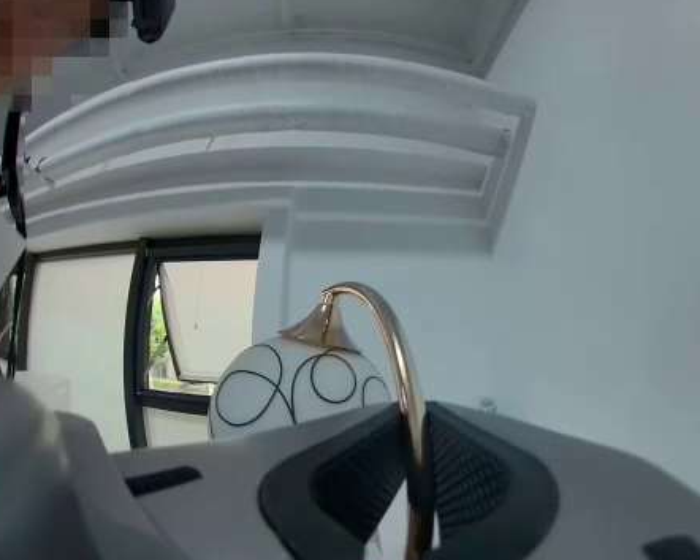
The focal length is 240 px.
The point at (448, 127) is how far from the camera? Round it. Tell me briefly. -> 80 centimetres or so.
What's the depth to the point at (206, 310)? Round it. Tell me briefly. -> Close to 124 centimetres.
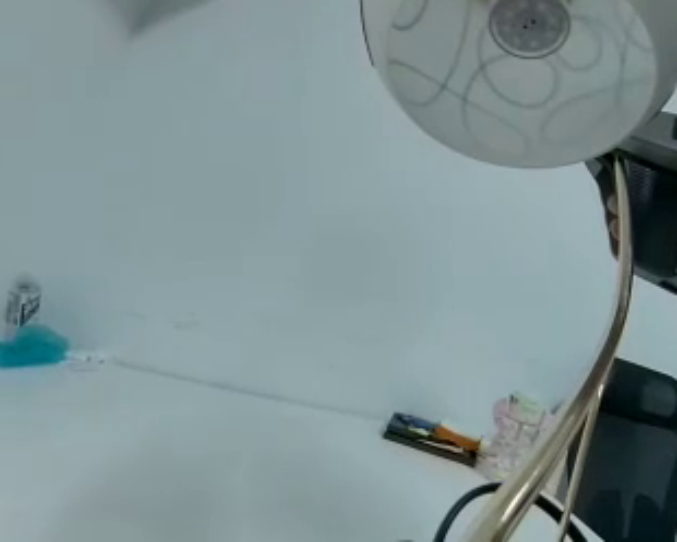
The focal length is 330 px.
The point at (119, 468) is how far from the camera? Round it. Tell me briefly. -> 34 centimetres or so.
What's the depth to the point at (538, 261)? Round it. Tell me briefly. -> Close to 78 centimetres.
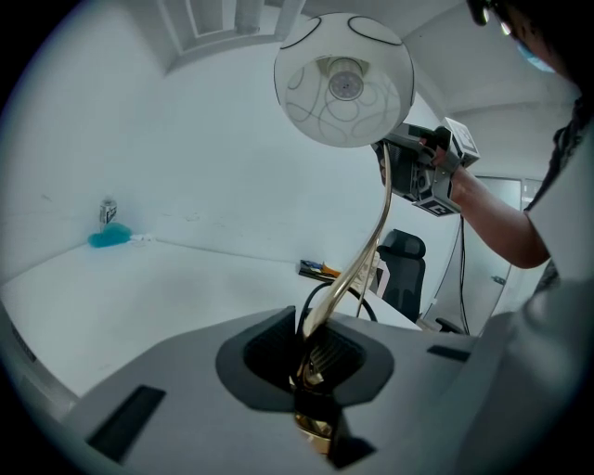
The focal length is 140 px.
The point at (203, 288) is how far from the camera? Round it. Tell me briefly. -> 32 centimetres or so.
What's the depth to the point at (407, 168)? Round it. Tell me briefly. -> Close to 18 centimetres.
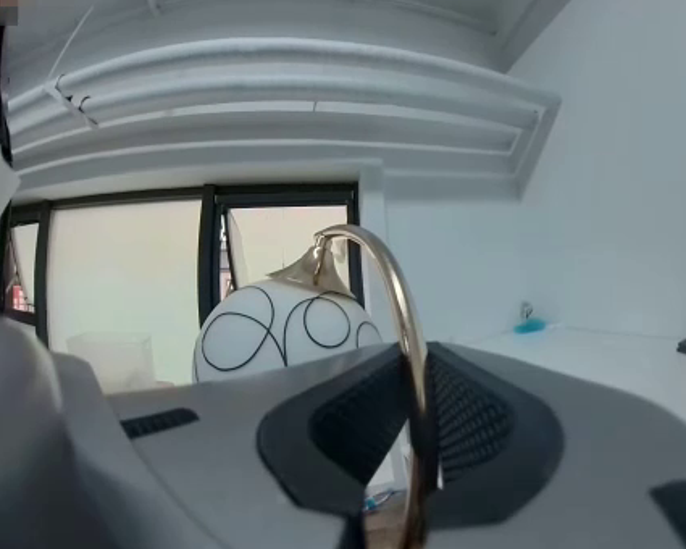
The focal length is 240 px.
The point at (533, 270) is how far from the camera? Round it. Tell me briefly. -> 119 centimetres or so.
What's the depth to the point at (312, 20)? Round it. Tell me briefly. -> Close to 110 centimetres.
